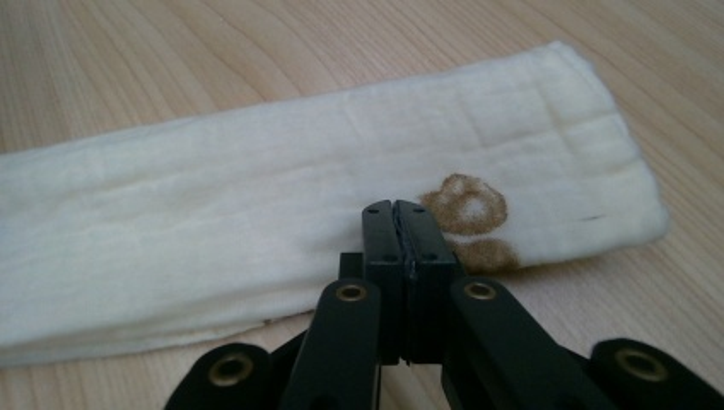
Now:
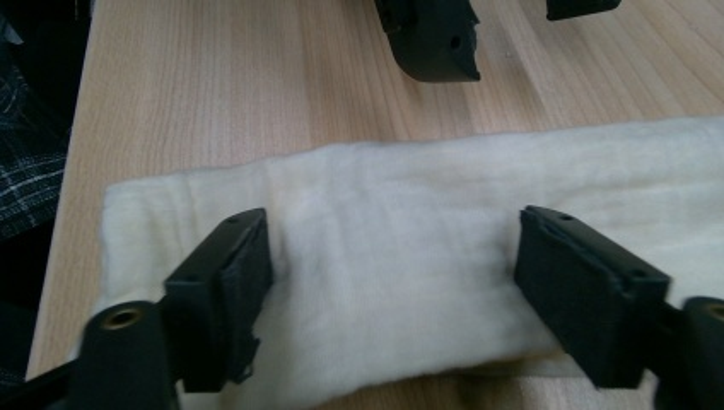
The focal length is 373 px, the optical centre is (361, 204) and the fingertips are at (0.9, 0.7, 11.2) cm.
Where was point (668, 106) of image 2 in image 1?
[201, 103]
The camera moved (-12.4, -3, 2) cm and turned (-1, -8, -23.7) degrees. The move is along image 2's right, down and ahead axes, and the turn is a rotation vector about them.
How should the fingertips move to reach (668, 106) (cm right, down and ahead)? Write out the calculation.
In image 1: (201, 103)
Lens distortion: small
With the camera's turn undone = (201, 103) rotated by (1, 8, 23.7) degrees = (310, 57)
Shift in x = 310 − 668 = -358 px
Pixels from centre = 310 − 361 = -51 px
Depth = (focal length × move right − pixels from centre × move ahead) ÷ shift = (373 × (-12.4) − (-51) × 2) ÷ (-358) = (-4625.2 − (-102)) ÷ (-358) = -4523.2 ÷ (-358) = 12.6 cm
Right of the camera ≈ 10.5 cm
Down from the camera ≈ -3.4 cm
From the fingertips = (right, down, depth) − fingertips = (10.5, -3.4, 12.6) − (0.9, 0.7, 11.2) = (9.6, -4.1, 1.4) cm
Between the fingers? no
